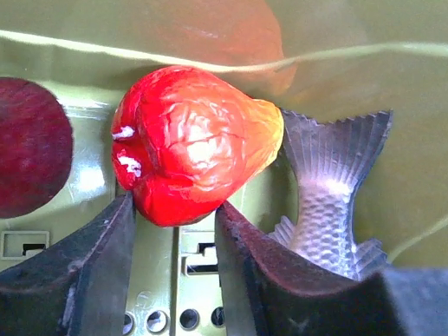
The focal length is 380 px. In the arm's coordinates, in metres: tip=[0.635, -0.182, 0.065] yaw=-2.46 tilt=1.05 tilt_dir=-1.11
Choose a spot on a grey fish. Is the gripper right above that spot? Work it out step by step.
Grey fish: pixel (332, 149)
Where the gripper would land: (173, 208)
Offset right in the picture: about 0.065 m
Offset up in the picture: about 0.025 m
Picture right, in the arm's axes = (cos(yaw), sin(yaw)) = (cos(-2.46), sin(-2.46)) = (-0.777, -0.630)
Picture up, in the arm's axes = (-sin(yaw), cos(yaw)) = (0.630, -0.777)
Move = offset right * picture right + offset up * picture up = 0.065 * (-0.777, -0.630) + 0.025 * (0.630, -0.777) = (-0.035, -0.060) m
Target = tip + move = (0.635, -0.182) + (-0.035, -0.060) = (0.600, -0.242) m
Distance to move = sqrt((-0.035)^2 + (-0.060)^2) = 0.069 m
Lined up (within 0.02 m)? 0.069 >= 0.02, so no
